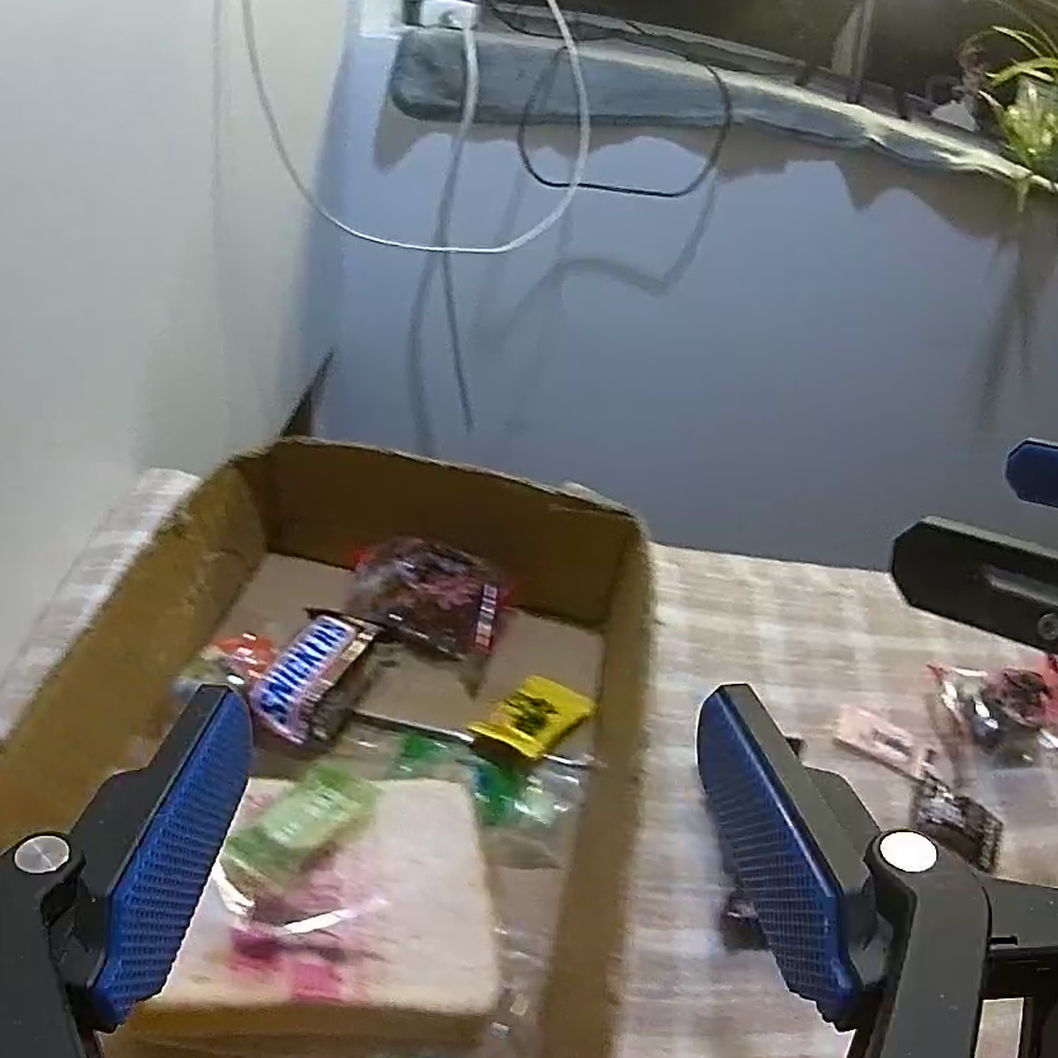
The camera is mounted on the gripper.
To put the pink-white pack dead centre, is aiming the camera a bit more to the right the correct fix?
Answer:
No
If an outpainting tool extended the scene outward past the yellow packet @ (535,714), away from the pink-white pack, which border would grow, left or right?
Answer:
Right
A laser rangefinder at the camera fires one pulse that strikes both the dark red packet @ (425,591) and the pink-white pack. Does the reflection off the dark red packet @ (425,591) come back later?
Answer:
Yes
